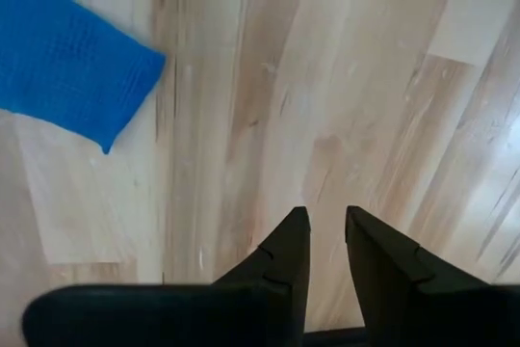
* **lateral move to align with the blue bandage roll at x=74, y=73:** left by 0.097 metres
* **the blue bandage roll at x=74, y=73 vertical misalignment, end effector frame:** up by 0.049 metres
